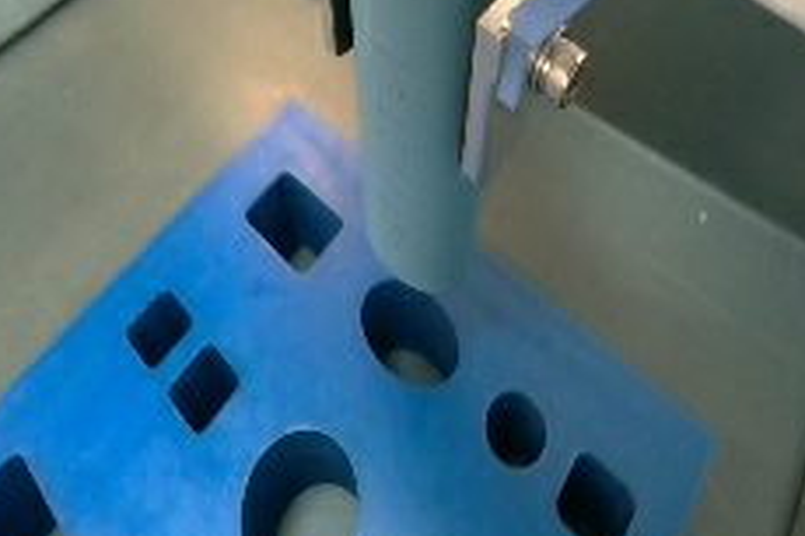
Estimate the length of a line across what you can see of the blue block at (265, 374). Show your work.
Real size ≈ 24.9 cm
Edge pixels: (26, 374), (631, 374)
Size in the image = 631 − 26 = 605 px
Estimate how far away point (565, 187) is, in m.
0.32
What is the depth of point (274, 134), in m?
0.29
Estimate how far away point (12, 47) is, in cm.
42.2
